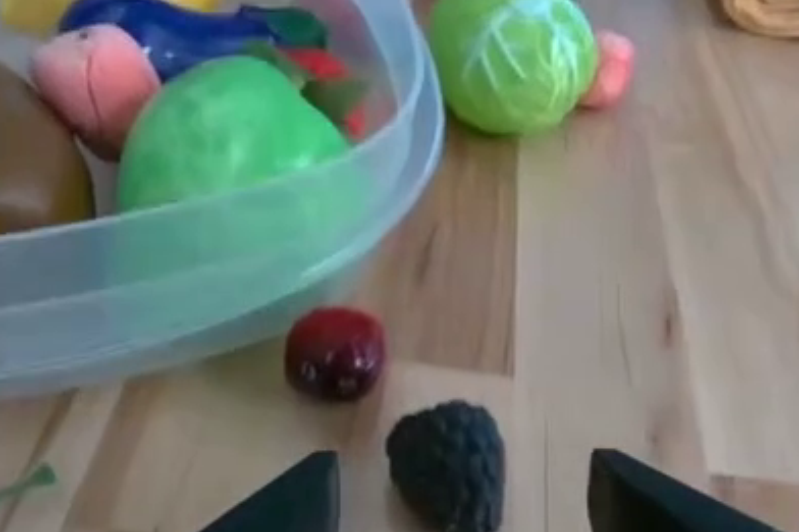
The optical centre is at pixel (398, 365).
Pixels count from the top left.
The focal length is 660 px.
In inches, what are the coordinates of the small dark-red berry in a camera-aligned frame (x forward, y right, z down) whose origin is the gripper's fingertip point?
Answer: [1.2, -1.0, -0.8]
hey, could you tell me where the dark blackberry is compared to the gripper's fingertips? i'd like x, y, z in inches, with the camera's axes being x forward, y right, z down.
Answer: [0.6, -0.1, 0.0]
